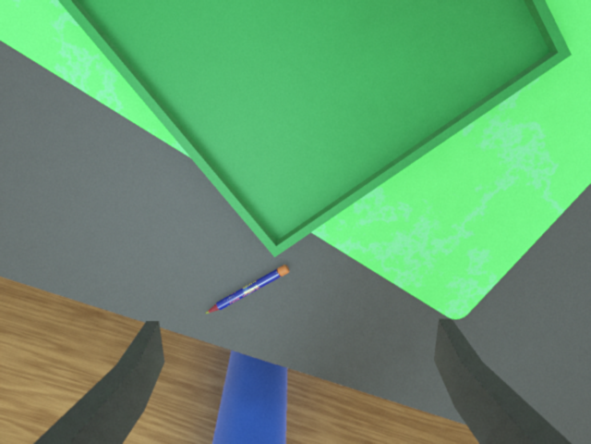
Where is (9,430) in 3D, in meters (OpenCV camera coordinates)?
(-0.317, 0.231, 0.508)

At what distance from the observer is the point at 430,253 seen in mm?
433

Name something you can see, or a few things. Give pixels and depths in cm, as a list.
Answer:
- tray (318,88): 37.4 cm
- pen (249,289): 43.8 cm

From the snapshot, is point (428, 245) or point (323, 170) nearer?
point (323, 170)

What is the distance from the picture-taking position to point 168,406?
61.8cm

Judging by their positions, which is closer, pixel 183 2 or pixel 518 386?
pixel 183 2

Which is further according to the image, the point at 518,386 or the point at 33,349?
the point at 33,349

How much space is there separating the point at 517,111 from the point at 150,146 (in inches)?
12.32

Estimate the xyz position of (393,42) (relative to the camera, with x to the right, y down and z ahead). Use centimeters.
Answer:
(7.8, -14.2, 36.1)

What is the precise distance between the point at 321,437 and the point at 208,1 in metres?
0.59

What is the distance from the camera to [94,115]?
0.39 m

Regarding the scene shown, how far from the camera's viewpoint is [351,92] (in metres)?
0.38

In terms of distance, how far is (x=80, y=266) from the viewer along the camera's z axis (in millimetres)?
439

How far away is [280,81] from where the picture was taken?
1.222 feet

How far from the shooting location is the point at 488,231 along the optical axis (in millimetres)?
425

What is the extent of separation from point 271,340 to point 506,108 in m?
0.31

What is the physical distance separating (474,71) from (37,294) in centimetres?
68.7

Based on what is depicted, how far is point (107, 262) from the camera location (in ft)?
1.43
